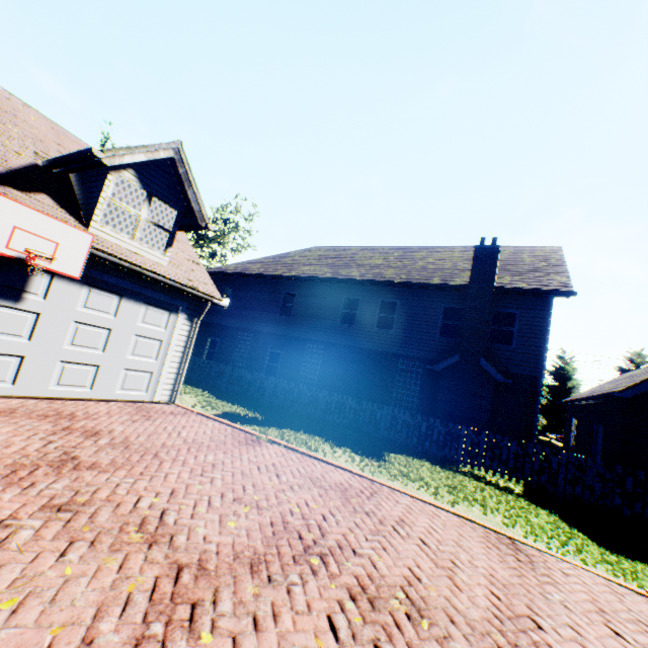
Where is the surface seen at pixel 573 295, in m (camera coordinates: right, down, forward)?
(9.43, -1.09, 12.24)

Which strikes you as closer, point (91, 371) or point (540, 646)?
point (540, 646)

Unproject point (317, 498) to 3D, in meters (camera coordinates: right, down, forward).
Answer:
(-0.11, 2.90, 5.37)

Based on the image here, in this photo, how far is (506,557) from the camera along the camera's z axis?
504 centimetres

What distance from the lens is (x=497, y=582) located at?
165 inches

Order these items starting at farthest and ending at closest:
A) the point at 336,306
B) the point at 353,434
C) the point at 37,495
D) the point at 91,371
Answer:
the point at 336,306 → the point at 353,434 → the point at 91,371 → the point at 37,495

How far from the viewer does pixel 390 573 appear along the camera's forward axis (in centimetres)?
376

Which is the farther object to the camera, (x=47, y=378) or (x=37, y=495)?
(x=47, y=378)

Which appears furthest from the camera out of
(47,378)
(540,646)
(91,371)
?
(91,371)

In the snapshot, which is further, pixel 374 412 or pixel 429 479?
pixel 374 412

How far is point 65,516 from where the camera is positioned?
3307 mm

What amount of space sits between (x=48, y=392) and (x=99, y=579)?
20.6 feet

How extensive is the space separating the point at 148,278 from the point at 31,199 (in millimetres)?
2736

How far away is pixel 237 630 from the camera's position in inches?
97.2

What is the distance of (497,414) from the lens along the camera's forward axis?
12.8 metres

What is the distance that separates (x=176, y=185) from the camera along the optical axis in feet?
30.9

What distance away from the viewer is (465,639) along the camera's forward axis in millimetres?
3020

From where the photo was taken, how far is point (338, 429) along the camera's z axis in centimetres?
1174

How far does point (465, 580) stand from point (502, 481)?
7.41 metres

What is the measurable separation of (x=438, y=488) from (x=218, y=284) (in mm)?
18466

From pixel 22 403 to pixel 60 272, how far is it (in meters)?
2.75

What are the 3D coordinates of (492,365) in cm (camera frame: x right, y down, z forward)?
(654, 159, 1256)

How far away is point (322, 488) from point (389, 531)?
145 centimetres
